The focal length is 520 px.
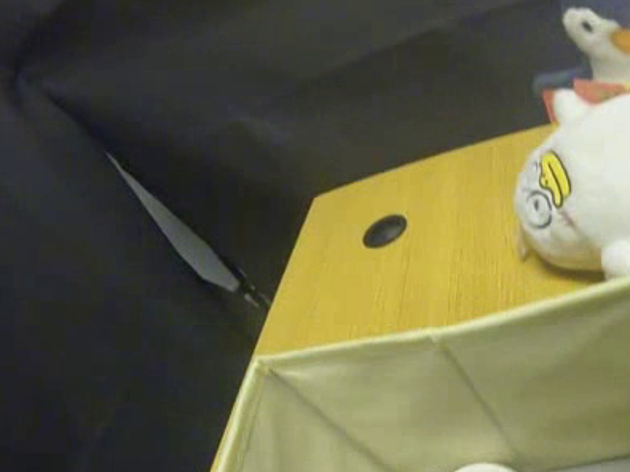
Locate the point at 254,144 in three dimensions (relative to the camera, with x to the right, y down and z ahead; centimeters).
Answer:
(-9.7, -17.7, 85.0)

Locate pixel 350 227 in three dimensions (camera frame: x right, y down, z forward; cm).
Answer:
(4.5, -1.4, 68.1)

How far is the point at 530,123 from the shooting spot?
2.247 ft

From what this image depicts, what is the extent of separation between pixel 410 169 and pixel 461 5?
0.908ft

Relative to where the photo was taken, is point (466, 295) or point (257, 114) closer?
point (466, 295)

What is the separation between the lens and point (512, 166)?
1.888 ft

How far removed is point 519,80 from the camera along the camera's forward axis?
65.1 cm

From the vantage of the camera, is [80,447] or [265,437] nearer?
[265,437]

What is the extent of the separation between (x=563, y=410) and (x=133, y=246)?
0.776 metres

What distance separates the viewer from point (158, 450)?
744 millimetres

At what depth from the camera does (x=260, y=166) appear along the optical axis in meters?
0.878

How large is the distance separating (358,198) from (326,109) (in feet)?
0.564

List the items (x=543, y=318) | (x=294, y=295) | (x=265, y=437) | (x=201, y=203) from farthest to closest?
(x=201, y=203) → (x=294, y=295) → (x=265, y=437) → (x=543, y=318)

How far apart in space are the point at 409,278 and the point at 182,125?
528 mm

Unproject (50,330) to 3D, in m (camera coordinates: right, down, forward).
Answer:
(-0.393, 0.136, 0.697)

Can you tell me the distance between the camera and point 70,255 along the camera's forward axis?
2.526 ft

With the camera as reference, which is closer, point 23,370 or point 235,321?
point 23,370

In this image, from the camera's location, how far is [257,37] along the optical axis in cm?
71.6

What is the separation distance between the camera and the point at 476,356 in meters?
0.215

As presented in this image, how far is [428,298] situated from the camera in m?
0.484

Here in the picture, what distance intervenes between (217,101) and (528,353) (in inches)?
28.28

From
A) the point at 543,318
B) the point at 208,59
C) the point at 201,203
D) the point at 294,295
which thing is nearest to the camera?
the point at 543,318

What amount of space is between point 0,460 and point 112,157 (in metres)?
0.631
